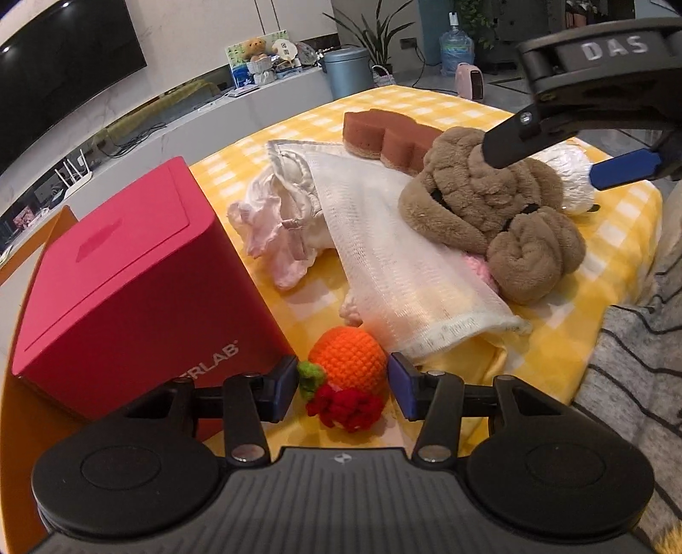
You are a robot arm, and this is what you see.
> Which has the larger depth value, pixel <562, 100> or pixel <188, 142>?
pixel <188, 142>
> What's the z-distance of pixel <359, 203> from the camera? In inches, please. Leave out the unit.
7.4
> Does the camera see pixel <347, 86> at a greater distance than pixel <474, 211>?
Yes.
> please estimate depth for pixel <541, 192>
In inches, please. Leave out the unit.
7.7
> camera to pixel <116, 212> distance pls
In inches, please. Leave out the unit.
5.5
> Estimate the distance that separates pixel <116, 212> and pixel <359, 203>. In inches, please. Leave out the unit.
5.6
